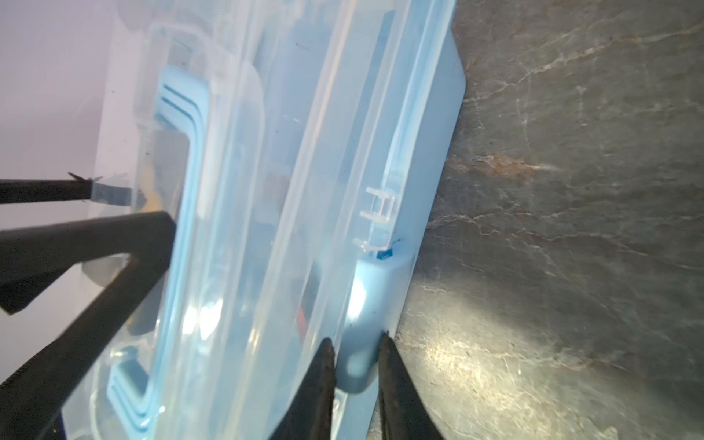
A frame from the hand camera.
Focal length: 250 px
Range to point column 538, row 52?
Roughly 13.0 centimeters.

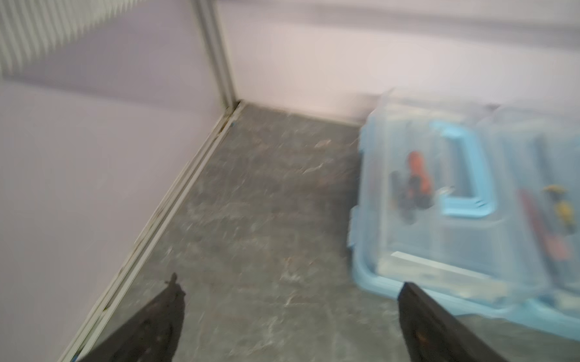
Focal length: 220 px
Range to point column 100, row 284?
Roughly 31.1 centimeters.

